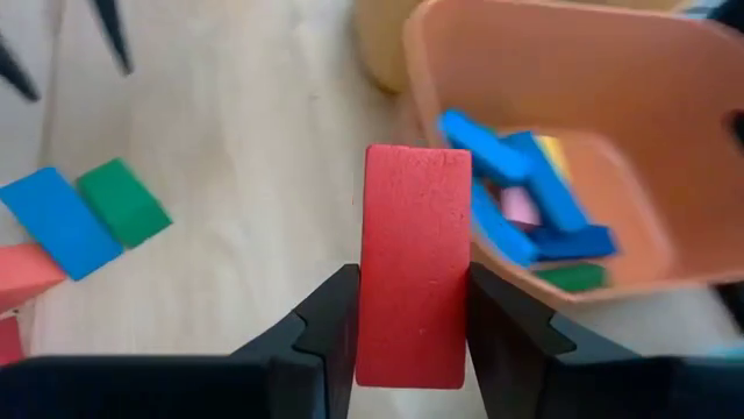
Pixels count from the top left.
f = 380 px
- the red block @ (416, 178) width (real) (millimetres): 27
- object length the red block @ (416, 178) (millimetres): 59
- the green block @ (124, 205) camera distance (millimetres): 225
- the red block @ (416, 178) range from camera (millimetres): 97
